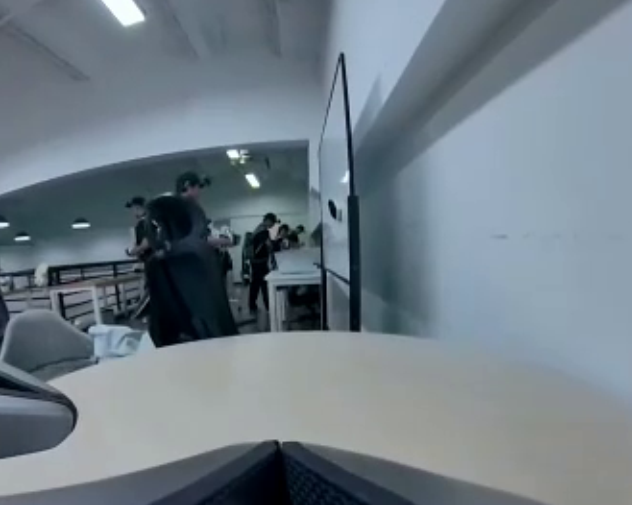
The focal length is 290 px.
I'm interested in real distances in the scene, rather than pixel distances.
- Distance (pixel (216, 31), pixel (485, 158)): 316 cm.
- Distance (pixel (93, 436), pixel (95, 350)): 125 cm.
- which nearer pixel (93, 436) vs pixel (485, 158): Pixel (93, 436).
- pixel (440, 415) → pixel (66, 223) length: 550 cm.
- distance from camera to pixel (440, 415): 36 cm.
